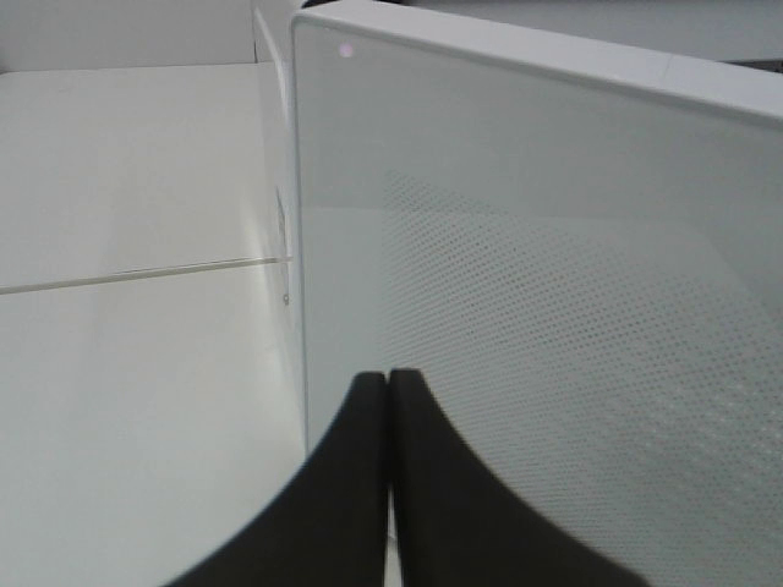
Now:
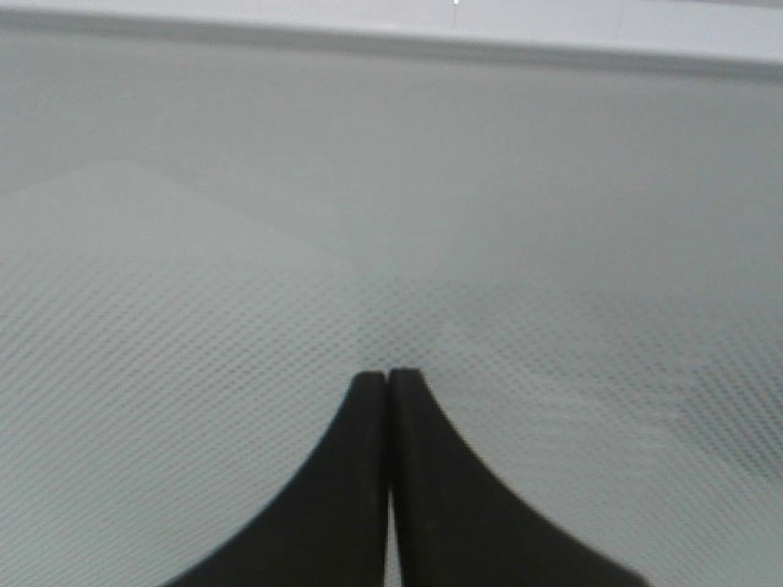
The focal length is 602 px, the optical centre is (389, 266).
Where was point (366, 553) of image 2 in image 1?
on the gripper
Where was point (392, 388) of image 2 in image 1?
on the gripper
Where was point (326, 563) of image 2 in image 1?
on the gripper
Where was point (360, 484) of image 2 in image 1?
on the gripper
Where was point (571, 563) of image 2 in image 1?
on the gripper
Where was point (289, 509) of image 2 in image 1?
on the gripper
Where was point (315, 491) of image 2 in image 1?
on the gripper
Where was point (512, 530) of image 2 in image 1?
on the gripper
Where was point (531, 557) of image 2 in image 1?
on the gripper
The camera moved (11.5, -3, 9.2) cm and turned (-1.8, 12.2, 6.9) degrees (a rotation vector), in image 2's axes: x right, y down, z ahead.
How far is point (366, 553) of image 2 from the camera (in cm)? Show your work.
In image 1: it moves with the camera, so can't triangulate
Estimated depth ≈ 6.4 cm
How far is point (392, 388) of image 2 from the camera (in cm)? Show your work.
In image 1: it moves with the camera, so can't triangulate
Estimated depth ≈ 10.8 cm
